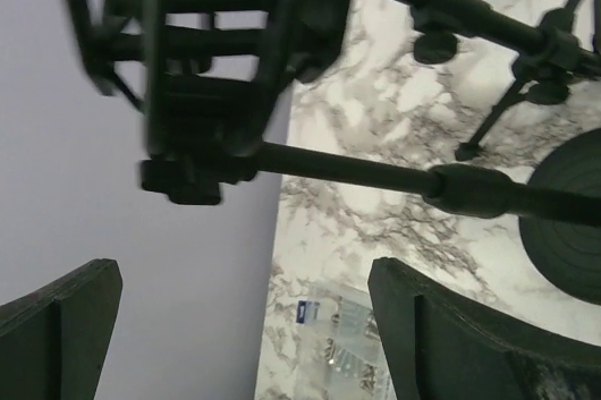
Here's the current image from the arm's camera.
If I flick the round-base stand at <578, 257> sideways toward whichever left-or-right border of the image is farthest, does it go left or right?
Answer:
left
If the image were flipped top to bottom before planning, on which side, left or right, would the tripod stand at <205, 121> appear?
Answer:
left
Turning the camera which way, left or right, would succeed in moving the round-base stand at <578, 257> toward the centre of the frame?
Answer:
right
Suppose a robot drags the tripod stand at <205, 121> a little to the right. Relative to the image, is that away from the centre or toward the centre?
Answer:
toward the centre
